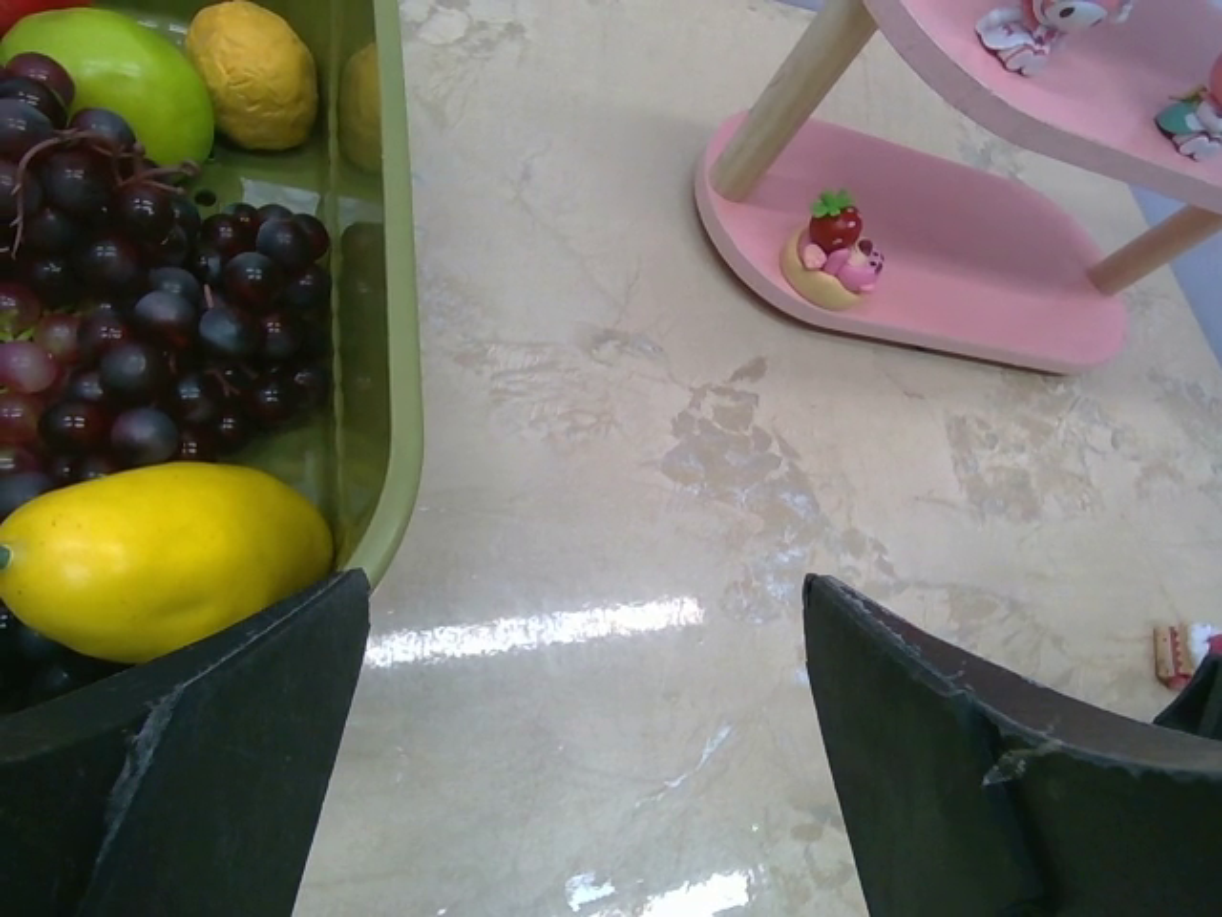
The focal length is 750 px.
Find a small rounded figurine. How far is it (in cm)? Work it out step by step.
Pixel: (833, 266)
Edge pixels: (810, 221), (854, 304)
Apparent span = √((854 - 810)² + (304 - 221)²) = 94 px
Actual span ≈ 6.0 cm
Depth = focal length × actual span / apparent span = 750 × 6.0 / 94 = 47.9 cm
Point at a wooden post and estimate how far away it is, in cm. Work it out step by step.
Pixel: (833, 39)
Edge pixels: (771, 82), (811, 113)
Apparent span = √((811 - 771)² + (113 - 82)²) = 51 px
Actual span ≈ 2.8 cm
Depth = focal length × actual span / apparent span = 750 × 2.8 / 51 = 41.2 cm
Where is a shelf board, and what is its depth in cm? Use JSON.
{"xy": [982, 281], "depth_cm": 55.4}
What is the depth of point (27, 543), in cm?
19.5
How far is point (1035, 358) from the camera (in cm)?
54.9
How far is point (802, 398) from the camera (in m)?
0.481
